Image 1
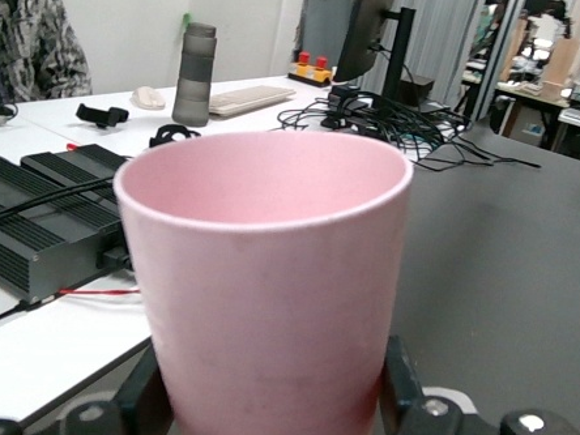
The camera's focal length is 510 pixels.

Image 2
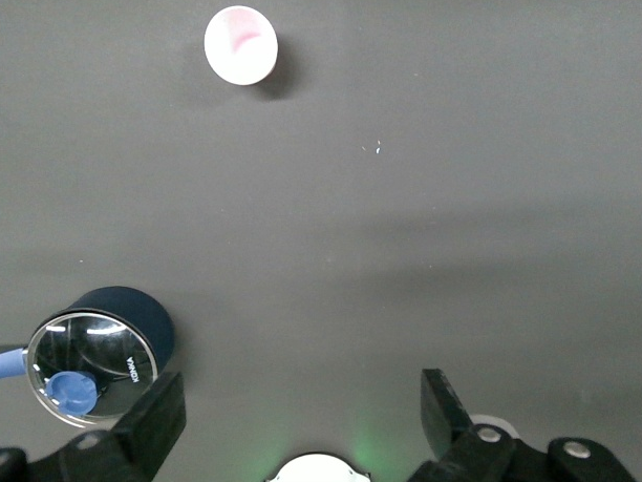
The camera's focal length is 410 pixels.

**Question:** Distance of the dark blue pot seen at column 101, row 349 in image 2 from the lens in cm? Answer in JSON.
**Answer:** {"estimate_cm": 53.6}

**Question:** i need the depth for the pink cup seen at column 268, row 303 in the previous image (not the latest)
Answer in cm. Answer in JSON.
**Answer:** {"estimate_cm": 9.6}

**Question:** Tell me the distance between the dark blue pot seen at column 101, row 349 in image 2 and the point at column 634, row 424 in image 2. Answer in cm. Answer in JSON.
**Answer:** {"estimate_cm": 84.4}

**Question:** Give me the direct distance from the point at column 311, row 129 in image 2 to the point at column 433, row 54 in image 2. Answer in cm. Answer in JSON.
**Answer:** {"estimate_cm": 17.9}

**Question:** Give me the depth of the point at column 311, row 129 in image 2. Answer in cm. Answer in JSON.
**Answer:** {"estimate_cm": 53.0}

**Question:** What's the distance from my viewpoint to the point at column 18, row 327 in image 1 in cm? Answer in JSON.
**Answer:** {"estimate_cm": 47.1}

